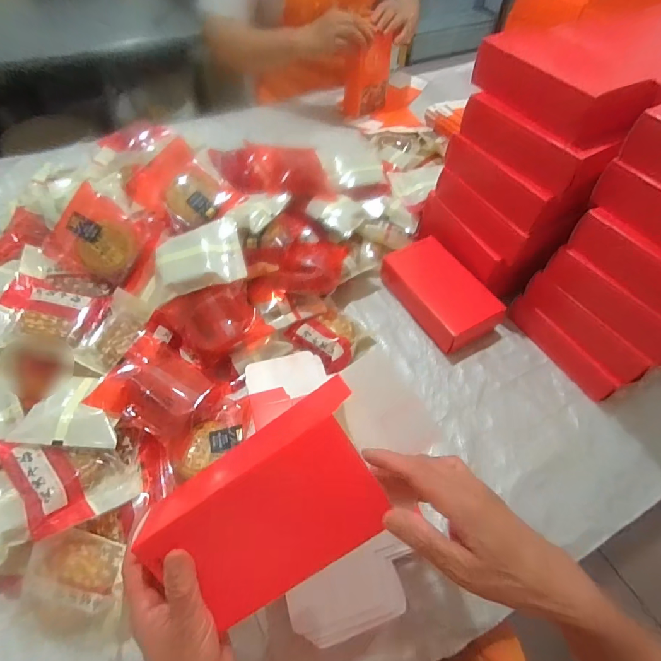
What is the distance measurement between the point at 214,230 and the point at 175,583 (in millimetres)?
407

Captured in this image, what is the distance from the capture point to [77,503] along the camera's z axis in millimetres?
373

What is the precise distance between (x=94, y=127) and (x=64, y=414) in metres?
1.622

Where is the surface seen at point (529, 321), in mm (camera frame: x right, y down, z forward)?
(288, -13, 564)

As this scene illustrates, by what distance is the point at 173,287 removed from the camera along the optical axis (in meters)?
0.498

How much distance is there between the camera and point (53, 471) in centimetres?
38.0

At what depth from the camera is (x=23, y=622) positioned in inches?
14.05

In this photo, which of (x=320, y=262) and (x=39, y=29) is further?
(x=39, y=29)

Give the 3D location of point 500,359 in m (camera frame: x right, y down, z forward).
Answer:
(0.240, 0.041, 0.551)

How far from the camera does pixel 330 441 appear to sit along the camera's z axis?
0.272m

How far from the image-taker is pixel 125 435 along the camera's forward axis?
17.43 inches

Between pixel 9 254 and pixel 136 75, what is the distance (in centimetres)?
141.2

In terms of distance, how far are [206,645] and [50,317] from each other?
0.389m

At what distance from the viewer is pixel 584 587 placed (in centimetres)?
23.7

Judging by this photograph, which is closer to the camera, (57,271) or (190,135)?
(57,271)

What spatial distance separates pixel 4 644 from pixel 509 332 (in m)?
0.667

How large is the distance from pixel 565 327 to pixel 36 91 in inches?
71.54

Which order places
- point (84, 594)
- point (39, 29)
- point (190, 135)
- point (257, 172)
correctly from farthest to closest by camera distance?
point (39, 29) > point (190, 135) > point (257, 172) > point (84, 594)

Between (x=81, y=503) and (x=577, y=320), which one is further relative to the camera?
(x=577, y=320)

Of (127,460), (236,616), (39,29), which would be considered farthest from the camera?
(39,29)

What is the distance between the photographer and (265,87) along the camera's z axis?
1.056m

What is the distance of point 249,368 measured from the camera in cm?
51.1

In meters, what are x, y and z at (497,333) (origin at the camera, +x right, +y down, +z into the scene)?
(0.249, 0.005, 0.579)
